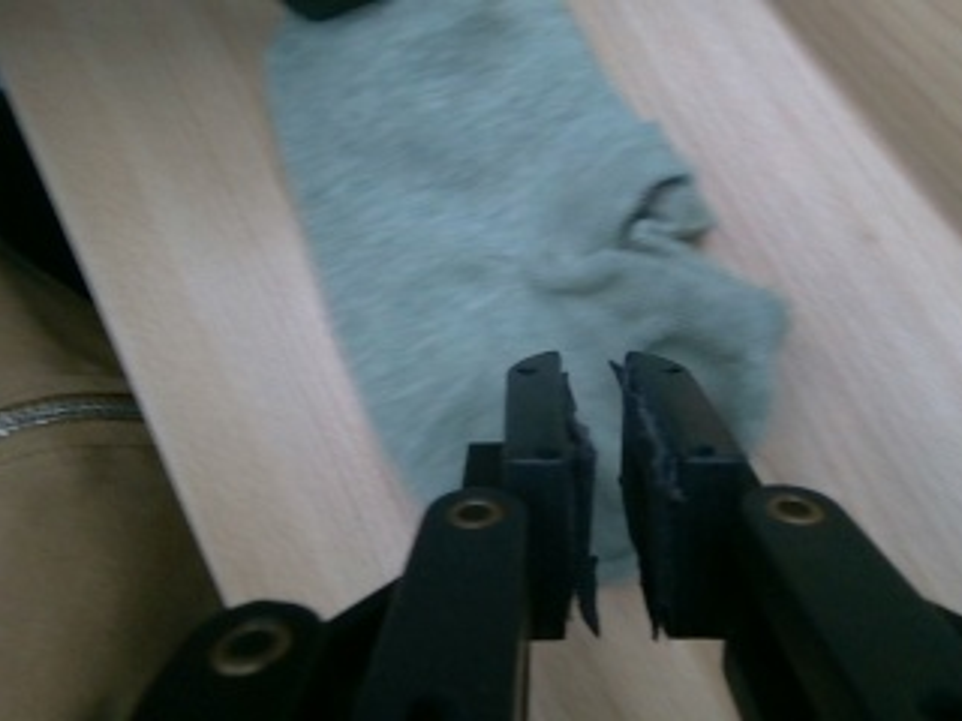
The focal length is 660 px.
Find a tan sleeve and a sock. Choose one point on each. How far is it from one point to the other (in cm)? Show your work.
Tan sleeve: at (19, 527), depth ≈ 15.9 cm
Sock: at (503, 226), depth ≈ 14.9 cm
Offset in the image plane ≈ 13.9 cm
Depth offset = 15.9 - 14.9 = 1.0 cm
Total distance = sqrt(offset in the image plane^2 + depth offset^2) = sqrt(13.9^2 + 1.0^2) = 13.9 cm
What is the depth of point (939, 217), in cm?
13.8
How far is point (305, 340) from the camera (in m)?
0.150
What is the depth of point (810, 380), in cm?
13.5
